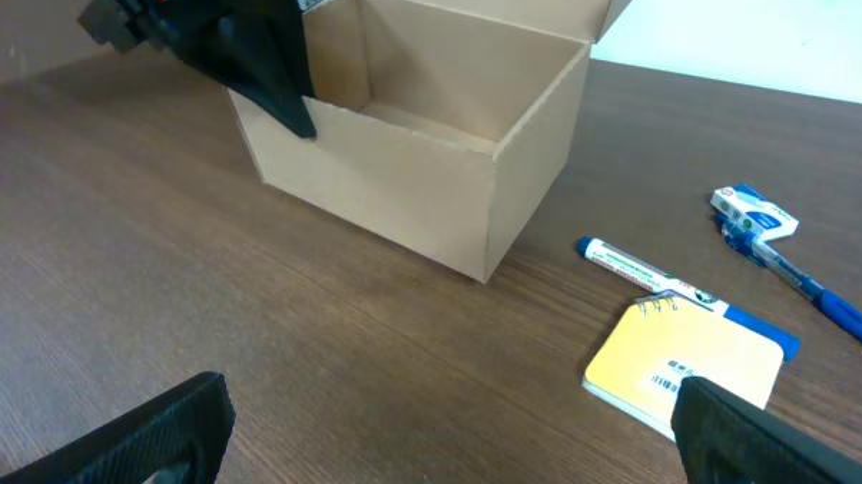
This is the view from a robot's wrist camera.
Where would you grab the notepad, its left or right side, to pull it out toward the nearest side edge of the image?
right

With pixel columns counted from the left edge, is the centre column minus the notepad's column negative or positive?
negative

